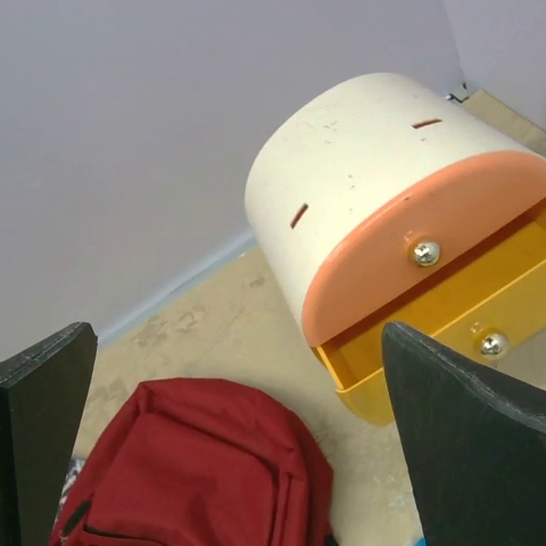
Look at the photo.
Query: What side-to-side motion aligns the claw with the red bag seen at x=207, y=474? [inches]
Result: 1.4 inches left
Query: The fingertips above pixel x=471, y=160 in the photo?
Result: no
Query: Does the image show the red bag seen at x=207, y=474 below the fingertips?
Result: yes
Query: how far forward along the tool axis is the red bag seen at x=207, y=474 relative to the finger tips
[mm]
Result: 91 millimetres
